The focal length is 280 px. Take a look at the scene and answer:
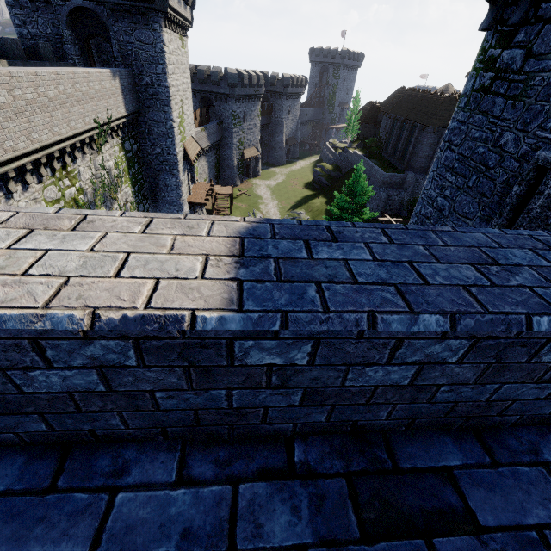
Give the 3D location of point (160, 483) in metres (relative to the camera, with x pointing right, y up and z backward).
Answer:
(-0.62, -1.12, -1.48)

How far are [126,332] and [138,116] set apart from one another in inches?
1058

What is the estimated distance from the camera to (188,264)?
135 centimetres

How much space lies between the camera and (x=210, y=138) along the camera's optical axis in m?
41.9

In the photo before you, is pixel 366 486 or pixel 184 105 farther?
pixel 184 105

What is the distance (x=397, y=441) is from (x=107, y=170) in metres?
21.7

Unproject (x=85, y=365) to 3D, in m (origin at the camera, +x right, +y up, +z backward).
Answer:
(-0.81, -0.38, -1.18)

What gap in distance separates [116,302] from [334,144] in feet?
238

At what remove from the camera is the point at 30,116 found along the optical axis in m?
11.0

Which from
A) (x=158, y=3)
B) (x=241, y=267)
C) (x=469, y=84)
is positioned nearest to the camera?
(x=241, y=267)

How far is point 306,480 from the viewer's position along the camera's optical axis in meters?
1.54

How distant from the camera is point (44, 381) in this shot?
1.22 metres

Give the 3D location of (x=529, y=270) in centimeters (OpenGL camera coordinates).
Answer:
(146, 3, -159)

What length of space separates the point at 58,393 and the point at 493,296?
2.13 m

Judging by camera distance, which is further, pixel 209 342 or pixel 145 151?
pixel 145 151

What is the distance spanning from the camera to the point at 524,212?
229 inches

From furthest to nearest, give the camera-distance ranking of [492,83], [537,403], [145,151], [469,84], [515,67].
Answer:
1. [145,151]
2. [469,84]
3. [492,83]
4. [515,67]
5. [537,403]

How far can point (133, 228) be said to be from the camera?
1593mm

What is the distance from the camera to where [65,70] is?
13.0 m

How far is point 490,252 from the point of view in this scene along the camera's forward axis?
173 centimetres

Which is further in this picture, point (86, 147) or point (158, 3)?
point (158, 3)

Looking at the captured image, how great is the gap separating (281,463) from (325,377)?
681mm

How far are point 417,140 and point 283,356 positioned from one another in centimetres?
4505
